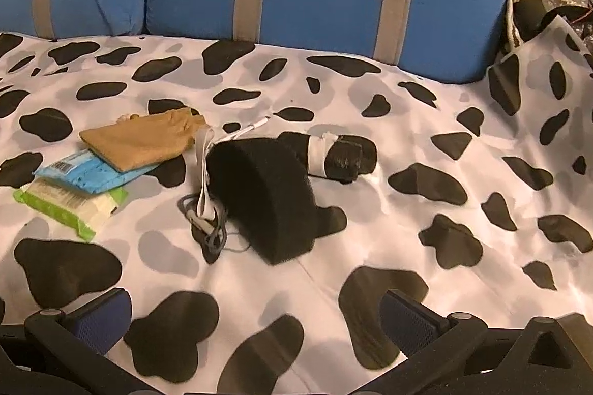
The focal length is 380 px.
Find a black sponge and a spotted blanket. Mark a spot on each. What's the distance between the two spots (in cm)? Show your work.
Black sponge: pixel (261, 183), depth ≈ 28.1 cm
Spotted blanket: pixel (509, 201), depth ≈ 35.9 cm
Gap in the image plane ≈ 27.9 cm
Depth gap = 35.9 − 28.1 = 7.8 cm
Total distance = √(gap in the image plane² + depth gap²) = √(27.9² + 7.8²) = 29.0 cm
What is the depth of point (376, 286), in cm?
28.0
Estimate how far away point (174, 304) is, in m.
0.270
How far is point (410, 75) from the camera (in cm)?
53.1
